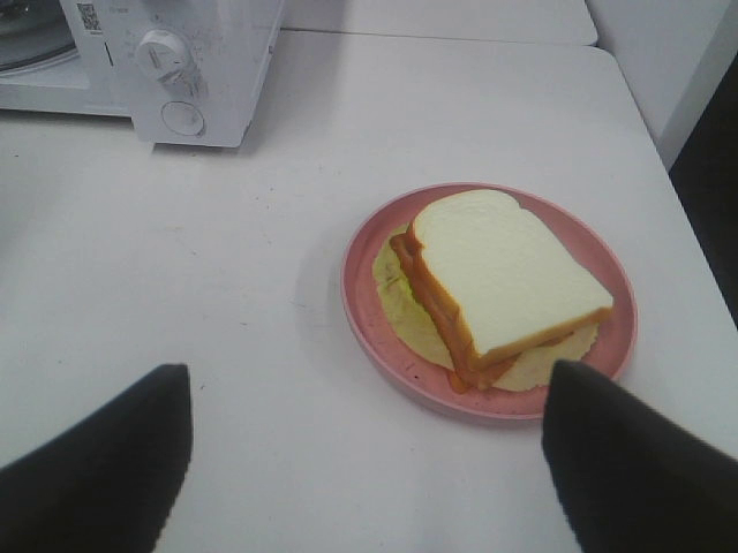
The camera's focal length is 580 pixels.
Query: Using depth, how far is the point at column 721, row 96 from the round pink plate at pixel column 369, row 312?
Result: The distance is about 35.3 centimetres.
Query: Using depth, how far is the sandwich at pixel column 507, row 278 from the point at column 393, row 24?
Result: The distance is about 44.9 centimetres.
Query: Using depth, how far is the point at column 363, row 413 from the point at column 421, row 180?
Result: The distance is about 23.5 centimetres.
Query: Using depth, how far is the point at column 444, row 478 from the point at column 649, row 232?
Result: The distance is about 28.5 centimetres.
Query: Which has more distance from the camera: the point at column 721, row 96 or the sandwich at pixel column 507, row 278?
Result: The point at column 721, row 96 is deeper.
Query: Report the depth value at the point at column 421, row 180.
Result: The depth is 52.6 centimetres.
Query: What's the camera's distance to the round pink plate at pixel column 369, row 312?
Result: Looks like 41.1 centimetres.
